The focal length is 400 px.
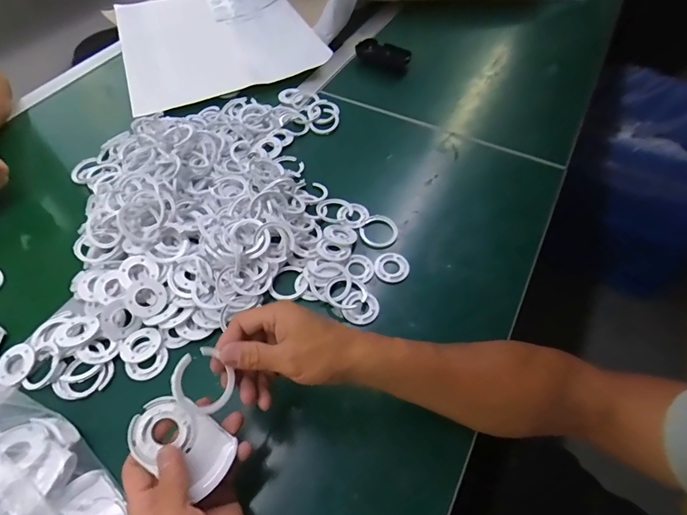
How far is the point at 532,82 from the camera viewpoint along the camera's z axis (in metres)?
0.97

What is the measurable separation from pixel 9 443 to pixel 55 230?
1.329 feet

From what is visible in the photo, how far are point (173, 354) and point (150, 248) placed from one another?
5.16 inches

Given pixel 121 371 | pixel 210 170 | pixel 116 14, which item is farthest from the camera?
pixel 116 14

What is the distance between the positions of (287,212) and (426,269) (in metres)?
0.20

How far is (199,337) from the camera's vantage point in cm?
45.8

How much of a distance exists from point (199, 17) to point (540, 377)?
3.340 feet

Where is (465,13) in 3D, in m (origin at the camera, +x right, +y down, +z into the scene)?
(0.323, -0.647, 1.064)

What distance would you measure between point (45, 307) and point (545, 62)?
1092 mm

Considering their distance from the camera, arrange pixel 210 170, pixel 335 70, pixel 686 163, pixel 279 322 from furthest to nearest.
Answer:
pixel 686 163
pixel 335 70
pixel 210 170
pixel 279 322

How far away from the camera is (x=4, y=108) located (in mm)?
704

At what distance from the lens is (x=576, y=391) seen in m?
0.36

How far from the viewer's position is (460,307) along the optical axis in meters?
0.48

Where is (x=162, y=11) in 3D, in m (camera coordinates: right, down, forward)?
(-0.423, -0.574, 0.939)

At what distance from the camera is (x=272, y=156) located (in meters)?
0.63

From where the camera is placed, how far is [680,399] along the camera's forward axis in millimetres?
293

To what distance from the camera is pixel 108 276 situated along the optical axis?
470 mm

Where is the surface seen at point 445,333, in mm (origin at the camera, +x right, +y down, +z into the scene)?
(120, 90, 472)

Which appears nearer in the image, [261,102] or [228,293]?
[228,293]

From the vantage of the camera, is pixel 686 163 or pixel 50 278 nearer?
pixel 50 278

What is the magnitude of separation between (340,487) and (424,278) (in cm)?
25.0

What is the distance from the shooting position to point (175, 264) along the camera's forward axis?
19.08 inches

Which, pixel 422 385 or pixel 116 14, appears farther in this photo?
pixel 116 14
